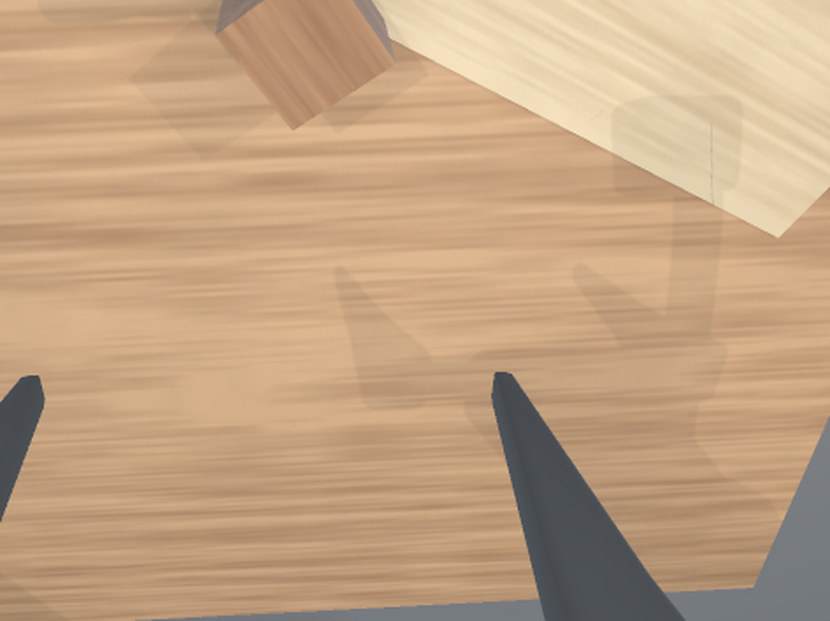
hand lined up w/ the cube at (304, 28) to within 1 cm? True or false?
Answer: false
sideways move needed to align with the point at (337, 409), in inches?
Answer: Estimate: 0.7 in right.
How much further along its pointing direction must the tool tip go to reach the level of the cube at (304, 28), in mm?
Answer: That'd be 119 mm.
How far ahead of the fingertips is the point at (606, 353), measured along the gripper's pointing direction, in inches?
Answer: About 6.6 in, forward only.
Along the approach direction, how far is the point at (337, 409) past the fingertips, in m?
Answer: Looks like 0.165 m.
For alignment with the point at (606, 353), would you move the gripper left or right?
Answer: Looks like right.
